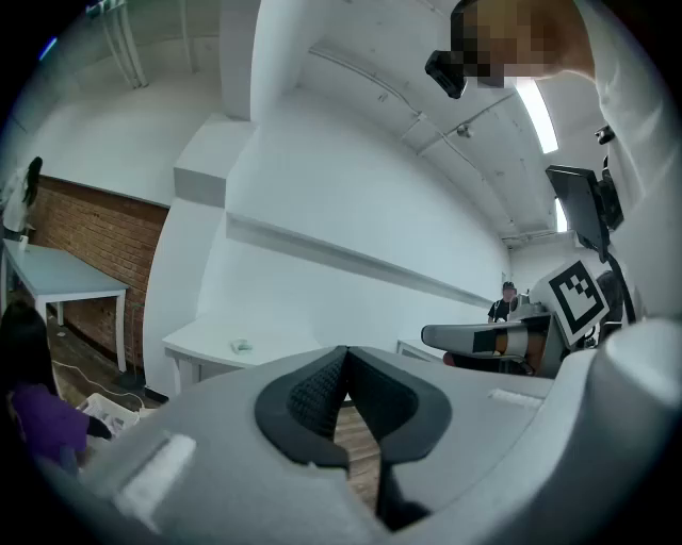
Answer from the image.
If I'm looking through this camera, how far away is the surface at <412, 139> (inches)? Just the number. 63.6
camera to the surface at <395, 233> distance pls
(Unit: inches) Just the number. 57.6
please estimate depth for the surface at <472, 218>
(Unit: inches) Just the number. 88.5
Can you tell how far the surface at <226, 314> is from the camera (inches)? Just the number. 39.7
